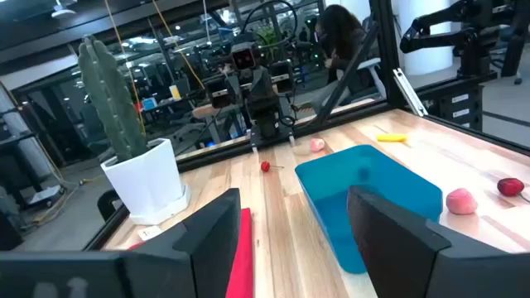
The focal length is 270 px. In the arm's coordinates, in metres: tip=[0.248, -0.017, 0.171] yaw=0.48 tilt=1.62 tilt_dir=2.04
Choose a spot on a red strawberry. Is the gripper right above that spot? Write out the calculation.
Red strawberry: at (510, 186)
Spot straight below the gripper: below the image
Gap right in the image ≈ 0.260 m
Gap up in the image ≈ 0.209 m
Image right, in the arm's axes = (cos(yaw), sin(yaw)) = (cos(0.48), sin(0.48)) = (0.887, 0.462)
Image up, in the arm's axes = (-sin(yaw), cos(yaw)) = (-0.462, 0.887)
Move = gap right * image right + gap up * image up = 0.260 * (0.887, 0.462) + 0.209 * (-0.462, 0.887) = (0.134, 0.306) m
Target = tip + move = (0.248, -0.017) + (0.134, 0.306) = (0.382, 0.289) m
Length of the move = sqrt(0.134^2 + 0.306^2) = 0.334 m
Lined up (within 0.02 m)? 0.334 >= 0.02, so no
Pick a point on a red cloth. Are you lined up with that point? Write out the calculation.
Red cloth: at (243, 273)
Spot straight below the gripper: below the image
Gap right in the image ≈ -0.093 m
Gap up in the image ≈ 0.179 m
Image right, in the arm's axes = (cos(yaw), sin(yaw)) = (cos(0.48), sin(0.48)) = (0.887, 0.462)
Image up, in the arm's axes = (-sin(yaw), cos(yaw)) = (-0.462, 0.887)
Move = gap right * image right + gap up * image up = -0.093 * (0.887, 0.462) + 0.179 * (-0.462, 0.887) = (-0.165, 0.116) m
Target = tip + move = (0.248, -0.017) + (-0.165, 0.116) = (0.083, 0.099) m
Length of the move = sqrt((-0.165)^2 + 0.116^2) = 0.202 m
Lined up (within 0.02 m)? 0.202 >= 0.02, so no
